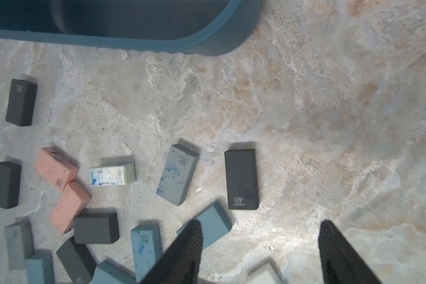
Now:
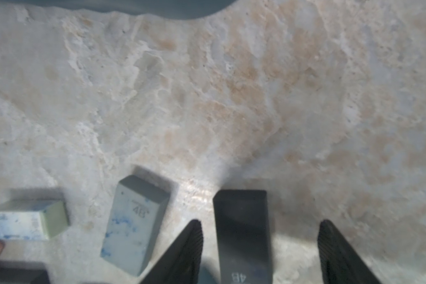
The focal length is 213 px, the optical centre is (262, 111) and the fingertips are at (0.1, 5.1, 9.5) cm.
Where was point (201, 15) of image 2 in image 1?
[221, 54]
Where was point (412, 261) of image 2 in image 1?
[338, 188]
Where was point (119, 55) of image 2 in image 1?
[175, 75]
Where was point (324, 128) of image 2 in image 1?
[285, 111]
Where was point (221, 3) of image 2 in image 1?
[231, 48]
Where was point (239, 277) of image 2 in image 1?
[238, 199]
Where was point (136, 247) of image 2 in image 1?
[178, 185]
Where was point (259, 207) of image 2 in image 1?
[250, 155]
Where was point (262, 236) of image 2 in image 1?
[252, 174]
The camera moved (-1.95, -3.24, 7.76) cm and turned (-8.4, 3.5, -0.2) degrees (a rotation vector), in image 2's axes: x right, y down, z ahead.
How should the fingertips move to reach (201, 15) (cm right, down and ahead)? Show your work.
Match in image 1: (221, 54)
Lens distortion: small
Corrected for the turn = (221, 54) rotated by (8.4, -3.5, 0.2) degrees = (205, 18)
Parallax in x = 205 - 201 = 4 px, too small to triangulate
Depth ~ 8.8 cm
Right of the camera ~ -2.5 cm
Down from the camera ~ -3.7 cm
From the fingertips = (right, down, depth) - fingertips = (-2.5, -3.7, 8.8) - (0.1, 5.1, 9.5) = (-2.6, -8.8, -0.7) cm
Is that point where the fingertips would close? no
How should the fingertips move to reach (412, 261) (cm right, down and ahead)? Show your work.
Match in image 1: (338, 188)
Lens distortion: small
Corrected for the turn = (338, 188) rotated by (8.4, -3.5, 0.2) degrees = (321, 153)
Parallax in y = 153 - 261 = -108 px
Pixels from centre = 153 - 111 = 42 px
Depth = (focal length * move down - pixels from centre * move ahead) / parallax = (213 * (-3.24) - 42 * 7.76) / (-108) = (-690.12 - 325.92) / (-108) = -1016.04 / (-108) = 9.4 cm
Right of the camera ~ 6.7 cm
Down from the camera ~ 6.2 cm
From the fingertips = (right, down, depth) - fingertips = (6.7, 6.2, 9.4) - (0.1, 5.1, 9.5) = (6.6, 1.1, -0.1) cm
Is that point where the fingertips would close? no
